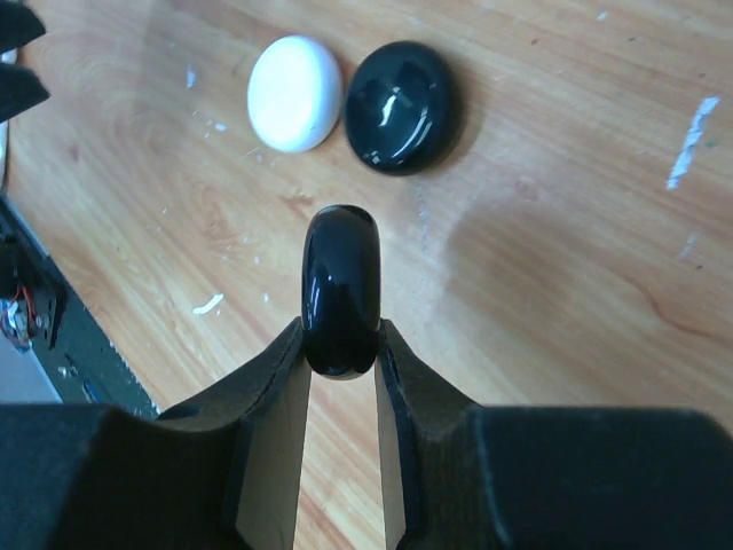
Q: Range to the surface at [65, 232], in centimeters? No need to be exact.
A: 40 cm.
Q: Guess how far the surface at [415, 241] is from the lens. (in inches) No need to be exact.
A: 7 in.
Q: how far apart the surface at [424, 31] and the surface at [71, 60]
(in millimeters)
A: 325 mm.
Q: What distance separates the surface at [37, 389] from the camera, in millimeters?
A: 476 mm.
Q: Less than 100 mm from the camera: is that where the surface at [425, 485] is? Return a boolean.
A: True
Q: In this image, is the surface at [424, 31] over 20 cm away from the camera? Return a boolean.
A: False
